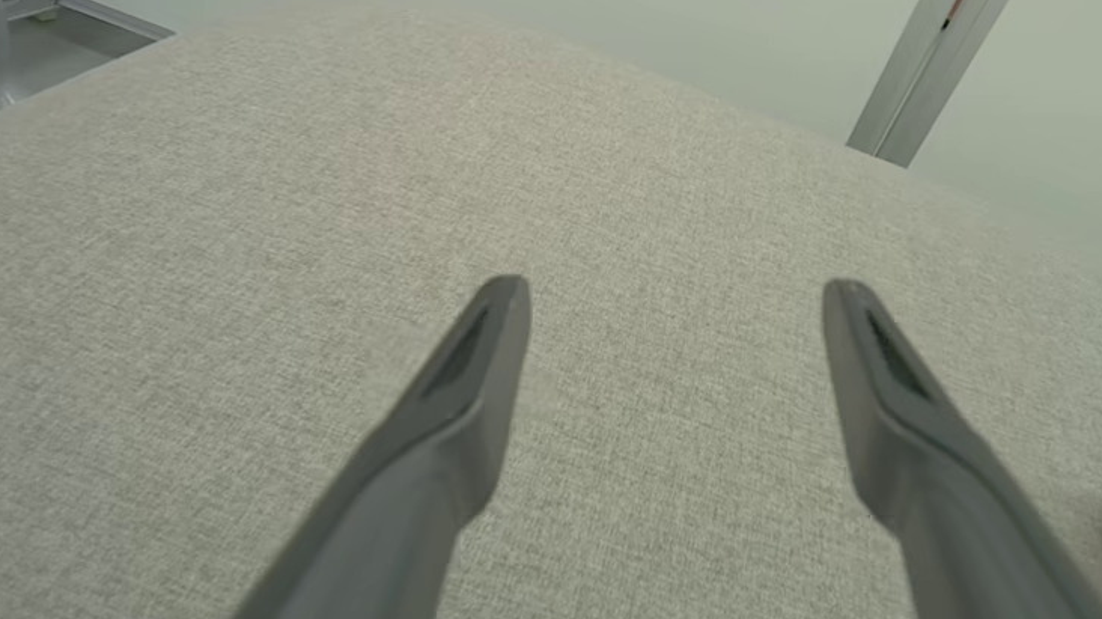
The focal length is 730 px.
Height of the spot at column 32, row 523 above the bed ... 0 cm.
